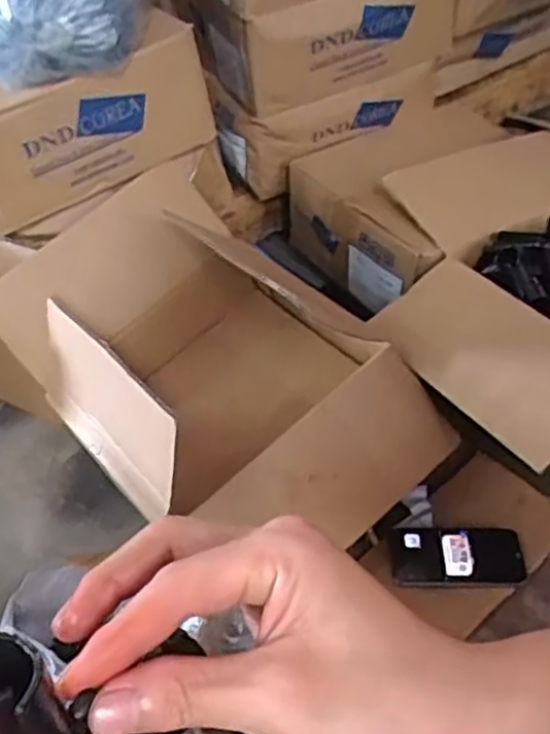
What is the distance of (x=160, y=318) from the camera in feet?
3.261

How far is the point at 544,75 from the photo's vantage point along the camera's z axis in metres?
1.274

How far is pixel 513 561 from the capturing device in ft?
2.661

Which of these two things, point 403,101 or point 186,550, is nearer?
point 186,550

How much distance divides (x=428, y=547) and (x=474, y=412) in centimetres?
18.5

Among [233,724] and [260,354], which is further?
[260,354]

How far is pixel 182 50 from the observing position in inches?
36.00

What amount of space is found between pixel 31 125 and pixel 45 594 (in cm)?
52.1

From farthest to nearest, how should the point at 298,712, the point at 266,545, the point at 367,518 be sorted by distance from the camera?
the point at 367,518 > the point at 266,545 > the point at 298,712

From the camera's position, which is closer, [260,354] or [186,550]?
[186,550]

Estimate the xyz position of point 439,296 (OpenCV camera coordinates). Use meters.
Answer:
(0.184, -0.077, 0.819)

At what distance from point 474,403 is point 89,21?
57.6 centimetres

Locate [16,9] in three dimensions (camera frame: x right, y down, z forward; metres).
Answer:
(-0.274, -0.379, 0.782)

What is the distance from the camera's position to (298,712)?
22.1cm

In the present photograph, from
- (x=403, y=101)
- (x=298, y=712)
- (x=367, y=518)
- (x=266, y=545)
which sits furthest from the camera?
(x=403, y=101)

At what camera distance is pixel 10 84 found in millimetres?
845

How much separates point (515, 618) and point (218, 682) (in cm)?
63.7

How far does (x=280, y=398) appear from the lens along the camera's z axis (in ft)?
3.008

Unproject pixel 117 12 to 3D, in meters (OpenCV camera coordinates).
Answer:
(-0.175, -0.393, 0.821)

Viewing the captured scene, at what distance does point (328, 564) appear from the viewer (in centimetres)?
24.3

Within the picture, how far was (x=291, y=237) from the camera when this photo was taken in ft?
3.681

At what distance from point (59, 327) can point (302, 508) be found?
34.1cm

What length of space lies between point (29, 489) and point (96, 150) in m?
0.446
